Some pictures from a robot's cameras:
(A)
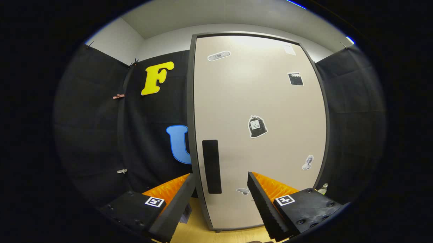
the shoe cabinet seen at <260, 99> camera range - 0.274 meters
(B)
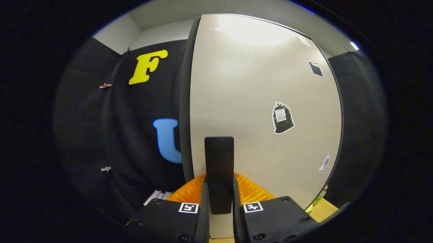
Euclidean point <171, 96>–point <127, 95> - 0.360 meters
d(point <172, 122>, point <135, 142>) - 0.311 meters
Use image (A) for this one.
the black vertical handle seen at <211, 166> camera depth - 0.269 meters
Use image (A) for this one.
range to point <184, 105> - 0.788 meters
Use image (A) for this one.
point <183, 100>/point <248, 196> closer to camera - point <248, 196>
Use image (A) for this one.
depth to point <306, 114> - 0.260 meters
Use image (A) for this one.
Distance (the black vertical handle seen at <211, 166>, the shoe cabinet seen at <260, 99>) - 0.231 meters
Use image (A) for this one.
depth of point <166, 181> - 0.712 meters
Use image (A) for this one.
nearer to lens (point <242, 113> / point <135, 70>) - point <242, 113>
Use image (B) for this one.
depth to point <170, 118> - 0.643 meters
